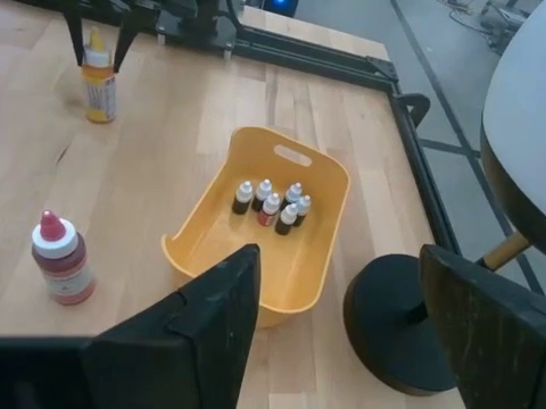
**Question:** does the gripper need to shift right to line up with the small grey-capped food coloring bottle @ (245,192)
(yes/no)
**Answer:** No

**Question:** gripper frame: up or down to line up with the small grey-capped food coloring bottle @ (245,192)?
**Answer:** Down

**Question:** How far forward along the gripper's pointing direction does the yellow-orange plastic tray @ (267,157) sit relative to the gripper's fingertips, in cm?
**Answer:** 33.8 centimeters

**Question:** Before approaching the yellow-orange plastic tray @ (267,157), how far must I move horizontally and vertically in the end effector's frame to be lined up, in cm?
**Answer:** Left: 4.7 centimeters, down: 5.0 centimeters

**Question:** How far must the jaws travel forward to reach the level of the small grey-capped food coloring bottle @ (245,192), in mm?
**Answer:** 300 millimeters

